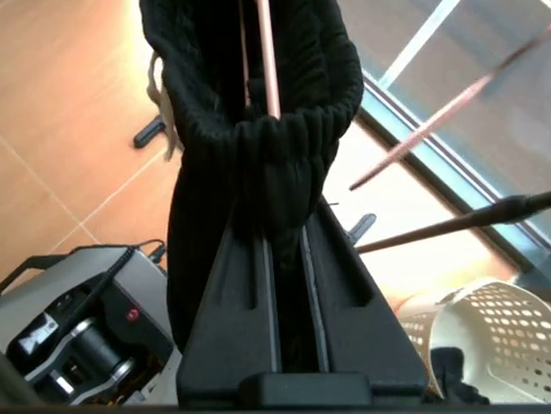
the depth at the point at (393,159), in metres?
Close to 1.354 metres.
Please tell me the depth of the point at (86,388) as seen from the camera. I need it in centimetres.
82.4 centimetres from the camera.
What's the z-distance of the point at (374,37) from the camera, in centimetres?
Depth: 134.8 centimetres.
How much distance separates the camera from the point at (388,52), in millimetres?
Looks like 1357 millimetres.
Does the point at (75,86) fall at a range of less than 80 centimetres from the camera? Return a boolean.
false
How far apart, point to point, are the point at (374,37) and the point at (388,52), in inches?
Straight line: 2.9 inches.
